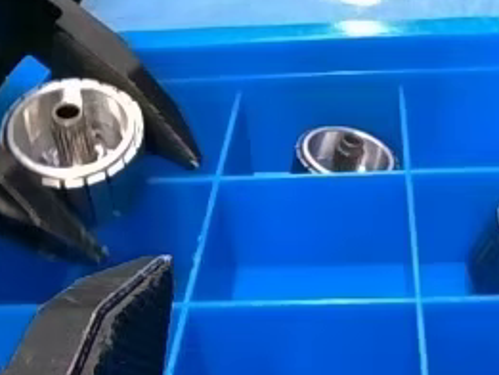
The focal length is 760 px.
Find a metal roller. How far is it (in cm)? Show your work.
Pixel: (75, 129)
Edge pixels: (31, 90), (136, 185)
Apparent size = √((136 - 31)² + (185 - 90)²) = 142 px
True size ≈ 3.7 cm
Distance = focal length · true size / apparent size = 760 · 3.7 / 142 = 19.8 cm
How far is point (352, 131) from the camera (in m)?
0.24
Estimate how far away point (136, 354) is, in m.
0.09
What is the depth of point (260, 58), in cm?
23.7
